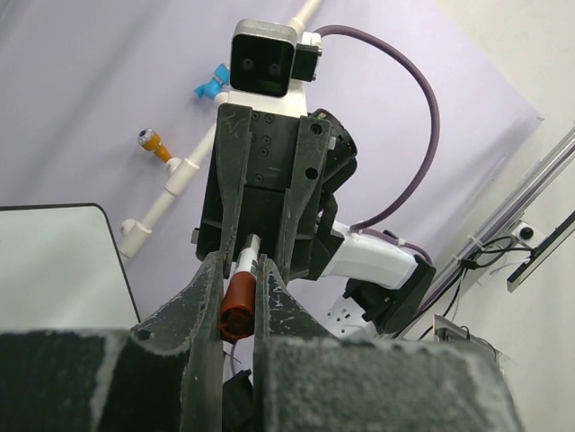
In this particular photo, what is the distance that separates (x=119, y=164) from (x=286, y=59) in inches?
24.77

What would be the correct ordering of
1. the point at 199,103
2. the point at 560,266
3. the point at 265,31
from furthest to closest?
the point at 560,266 > the point at 199,103 > the point at 265,31

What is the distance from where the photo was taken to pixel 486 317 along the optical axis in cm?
109.0

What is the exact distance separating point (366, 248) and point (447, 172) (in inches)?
20.61

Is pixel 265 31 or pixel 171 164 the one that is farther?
pixel 171 164

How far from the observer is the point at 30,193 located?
30.55 inches

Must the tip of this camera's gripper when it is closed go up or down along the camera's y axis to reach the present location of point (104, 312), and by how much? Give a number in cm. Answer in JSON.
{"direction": "down", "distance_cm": 12.3}

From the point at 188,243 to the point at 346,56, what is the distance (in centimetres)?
51.5

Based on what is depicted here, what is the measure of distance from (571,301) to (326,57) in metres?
0.951

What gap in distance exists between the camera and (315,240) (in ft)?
1.232

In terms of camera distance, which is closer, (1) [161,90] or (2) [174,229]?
(1) [161,90]

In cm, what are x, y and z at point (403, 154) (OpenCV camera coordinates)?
(25.5, -13.6, 87.4)

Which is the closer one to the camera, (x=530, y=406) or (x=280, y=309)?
(x=280, y=309)

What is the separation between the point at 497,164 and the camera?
35.80 inches

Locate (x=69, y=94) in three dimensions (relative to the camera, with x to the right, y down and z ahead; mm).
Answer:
(-435, -243, 743)

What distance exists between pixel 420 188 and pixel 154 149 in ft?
1.914

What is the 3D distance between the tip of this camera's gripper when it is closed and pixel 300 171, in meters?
0.100

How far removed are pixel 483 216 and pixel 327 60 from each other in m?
0.511

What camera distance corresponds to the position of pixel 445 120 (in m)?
0.869

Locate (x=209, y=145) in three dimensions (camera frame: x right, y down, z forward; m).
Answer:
(-0.138, -0.125, 0.681)

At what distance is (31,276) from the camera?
1.465ft

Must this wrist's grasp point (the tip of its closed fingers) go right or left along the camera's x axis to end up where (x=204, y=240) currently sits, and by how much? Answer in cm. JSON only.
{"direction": "left", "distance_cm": 3.8}

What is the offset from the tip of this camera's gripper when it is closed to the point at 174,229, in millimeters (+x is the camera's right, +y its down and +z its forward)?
(-226, 11, 669)

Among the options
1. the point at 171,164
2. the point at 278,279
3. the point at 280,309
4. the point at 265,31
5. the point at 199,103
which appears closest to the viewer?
the point at 280,309

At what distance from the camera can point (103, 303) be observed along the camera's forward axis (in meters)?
0.553

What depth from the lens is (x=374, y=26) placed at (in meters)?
0.806

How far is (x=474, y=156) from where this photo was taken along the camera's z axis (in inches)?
35.33
